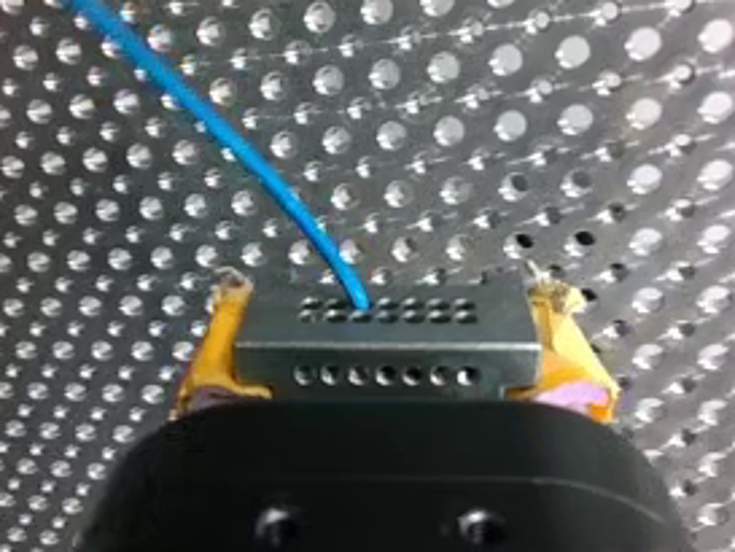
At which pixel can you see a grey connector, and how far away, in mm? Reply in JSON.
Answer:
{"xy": [383, 354], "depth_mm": 110}

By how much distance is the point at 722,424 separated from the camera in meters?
0.30

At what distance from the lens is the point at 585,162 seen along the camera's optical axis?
0.26 m

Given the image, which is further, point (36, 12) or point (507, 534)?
point (36, 12)

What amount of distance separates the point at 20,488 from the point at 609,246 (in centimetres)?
30.3

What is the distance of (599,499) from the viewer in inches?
3.00

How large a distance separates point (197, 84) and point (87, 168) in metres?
0.06

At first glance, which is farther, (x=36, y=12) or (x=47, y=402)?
(x=47, y=402)

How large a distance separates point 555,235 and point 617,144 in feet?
0.12

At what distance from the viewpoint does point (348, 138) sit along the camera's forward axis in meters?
0.28

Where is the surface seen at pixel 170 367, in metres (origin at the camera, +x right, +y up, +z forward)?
(-0.083, -0.039, 0.345)

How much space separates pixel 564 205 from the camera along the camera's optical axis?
0.27 meters

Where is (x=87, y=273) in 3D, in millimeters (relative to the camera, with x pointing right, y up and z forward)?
(-116, 1, 341)

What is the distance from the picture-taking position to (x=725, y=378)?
0.952 ft

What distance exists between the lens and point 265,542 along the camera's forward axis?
0.07 meters

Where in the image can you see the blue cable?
(222, 125)

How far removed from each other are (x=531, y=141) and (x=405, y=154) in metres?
0.04

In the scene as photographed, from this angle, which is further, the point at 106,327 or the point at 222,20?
the point at 106,327

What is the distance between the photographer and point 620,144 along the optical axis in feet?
0.84
